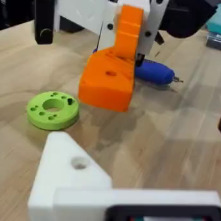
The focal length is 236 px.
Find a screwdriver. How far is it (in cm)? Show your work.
Location: (155, 72)
Endpoints: (156, 84), (163, 64)
Span in the image = sqrt((163 - 156)^2 + (84 - 64)^2) = 21 px
True span: about 4.7 cm
Distance = focal length * true span / span in the image = 236 * 4.7 / 21 = 52.8 cm
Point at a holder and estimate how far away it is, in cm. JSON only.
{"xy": [75, 172], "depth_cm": 12.7}
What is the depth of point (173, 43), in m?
0.76
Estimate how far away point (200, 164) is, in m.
0.37
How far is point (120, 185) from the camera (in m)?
0.33
